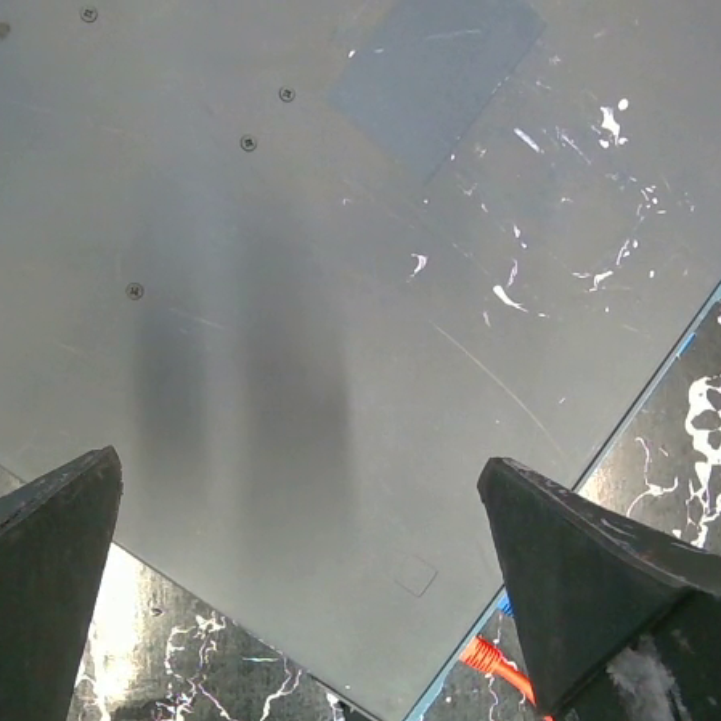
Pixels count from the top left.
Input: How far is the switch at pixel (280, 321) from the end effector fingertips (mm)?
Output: Approx. 96 mm
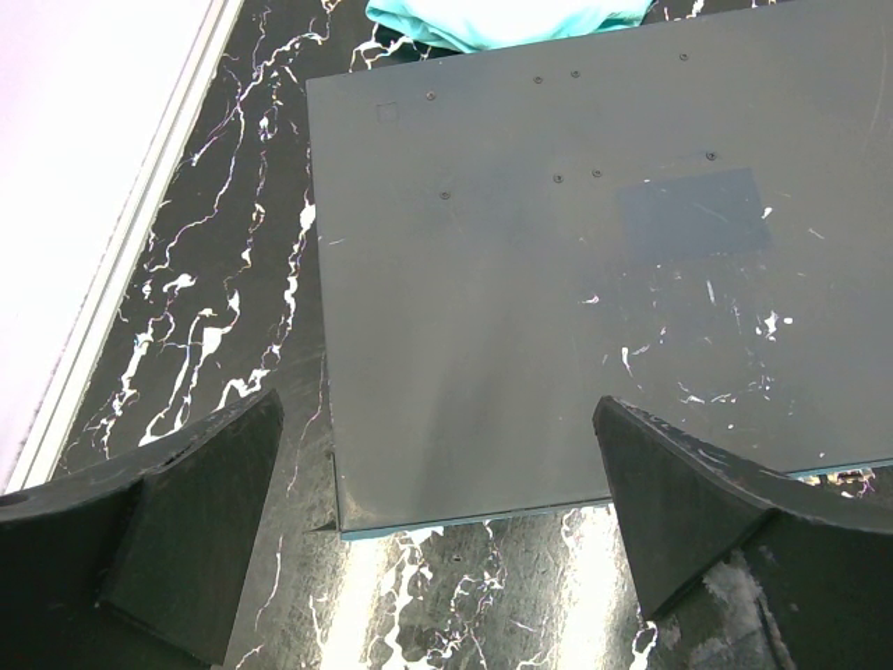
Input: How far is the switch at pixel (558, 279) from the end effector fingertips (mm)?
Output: Approx. 179 mm
